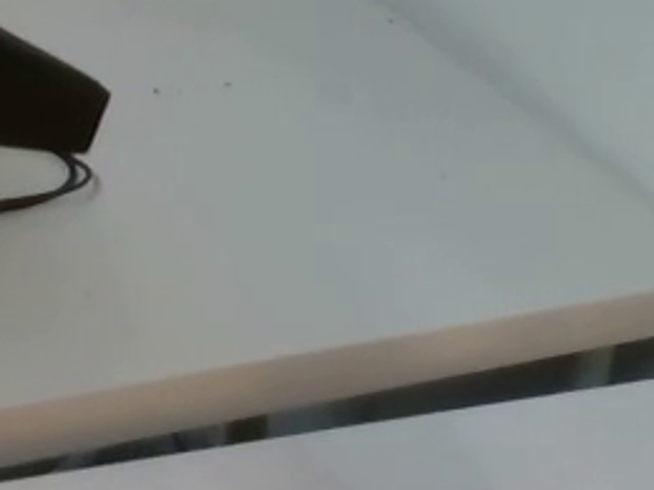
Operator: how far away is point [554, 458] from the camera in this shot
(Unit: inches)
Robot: 28.9 in from the camera.
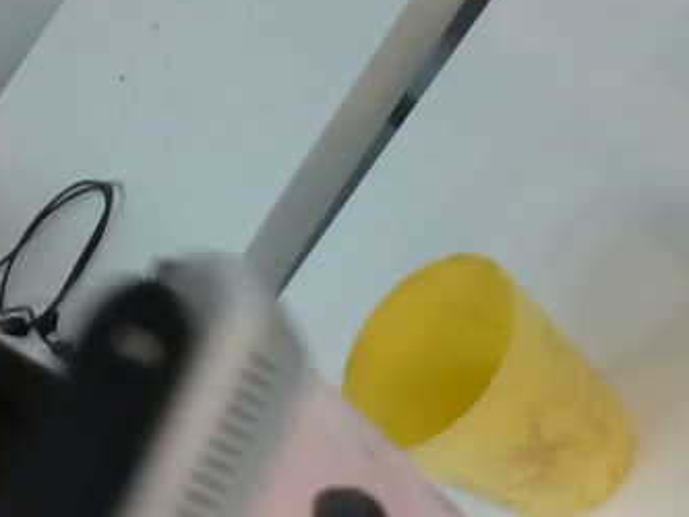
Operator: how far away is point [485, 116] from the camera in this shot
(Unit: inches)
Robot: 25.9 in from the camera.
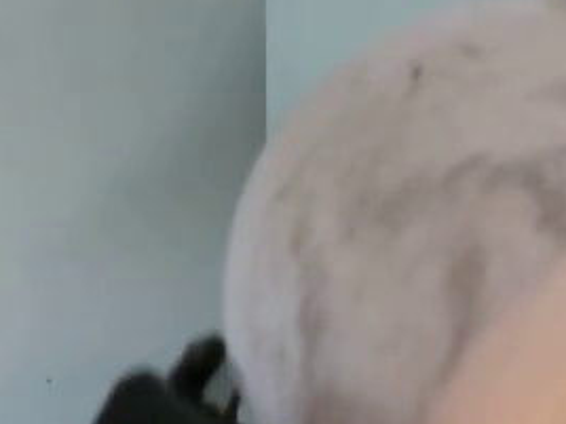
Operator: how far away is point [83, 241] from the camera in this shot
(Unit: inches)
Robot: 52.5 in from the camera.
